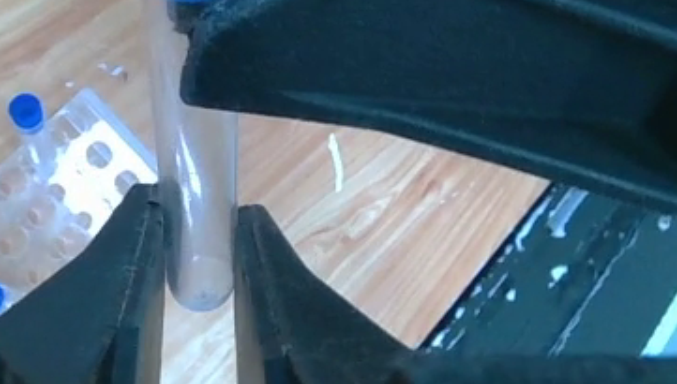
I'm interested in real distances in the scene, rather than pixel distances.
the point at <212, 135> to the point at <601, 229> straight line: 0.51 m
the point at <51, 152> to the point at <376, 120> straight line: 0.30 m
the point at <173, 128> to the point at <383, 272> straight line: 0.38 m
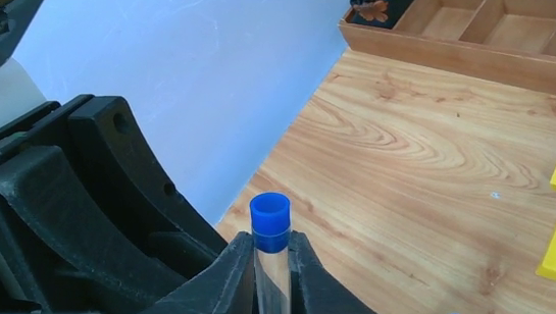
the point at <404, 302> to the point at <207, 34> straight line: 0.38 m
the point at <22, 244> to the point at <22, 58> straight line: 0.38 m
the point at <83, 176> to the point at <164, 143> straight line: 0.41 m
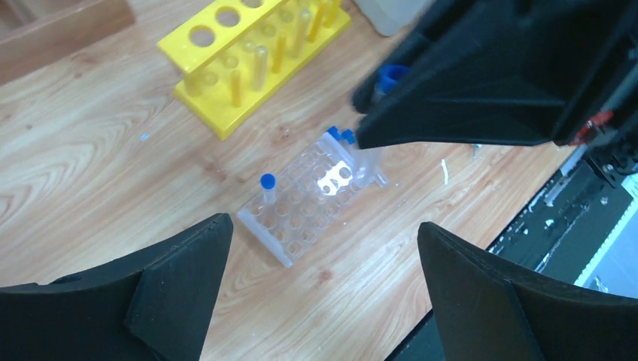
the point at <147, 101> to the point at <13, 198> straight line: 0.15 m
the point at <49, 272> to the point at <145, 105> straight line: 0.19 m
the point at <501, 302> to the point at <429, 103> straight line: 0.07 m
